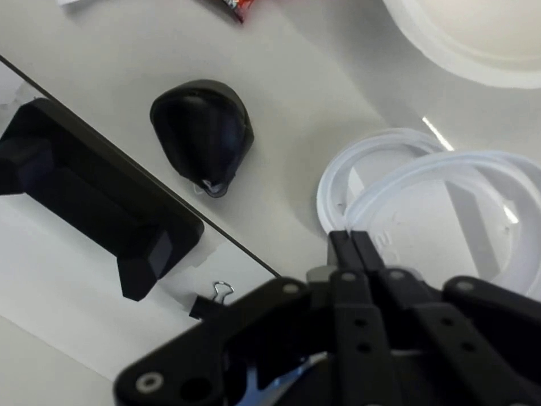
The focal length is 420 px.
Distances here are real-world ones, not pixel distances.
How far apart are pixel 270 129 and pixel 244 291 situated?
0.132 metres

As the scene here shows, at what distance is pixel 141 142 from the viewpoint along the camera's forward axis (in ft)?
0.912

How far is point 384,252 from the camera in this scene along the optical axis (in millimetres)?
199

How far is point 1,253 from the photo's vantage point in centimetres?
32.6

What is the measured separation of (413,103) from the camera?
0.252m

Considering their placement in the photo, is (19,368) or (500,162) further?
(19,368)

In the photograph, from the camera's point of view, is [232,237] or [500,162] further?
[232,237]

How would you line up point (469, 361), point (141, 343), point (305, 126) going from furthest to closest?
point (141, 343)
point (305, 126)
point (469, 361)

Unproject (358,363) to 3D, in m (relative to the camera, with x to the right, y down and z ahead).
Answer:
(0.018, 0.032, 0.083)

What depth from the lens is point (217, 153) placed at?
22.5cm

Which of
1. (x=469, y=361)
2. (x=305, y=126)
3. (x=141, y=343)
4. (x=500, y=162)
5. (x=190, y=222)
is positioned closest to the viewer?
(x=469, y=361)

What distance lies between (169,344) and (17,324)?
13.42 inches

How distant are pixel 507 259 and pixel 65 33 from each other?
27.2cm

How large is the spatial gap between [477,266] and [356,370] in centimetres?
14.8

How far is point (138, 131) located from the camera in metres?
0.274

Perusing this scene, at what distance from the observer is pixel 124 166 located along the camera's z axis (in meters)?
0.274

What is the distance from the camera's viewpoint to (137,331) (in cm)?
35.6

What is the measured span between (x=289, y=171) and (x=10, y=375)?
327mm

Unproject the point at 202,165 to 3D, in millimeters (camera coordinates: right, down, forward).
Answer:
(-37, -20, 225)

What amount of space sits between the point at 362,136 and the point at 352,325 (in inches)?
7.33

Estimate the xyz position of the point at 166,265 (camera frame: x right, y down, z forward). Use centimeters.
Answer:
(-7.4, 4.4, 29.5)

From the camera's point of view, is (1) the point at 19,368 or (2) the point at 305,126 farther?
(1) the point at 19,368

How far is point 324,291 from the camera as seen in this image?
0.127m
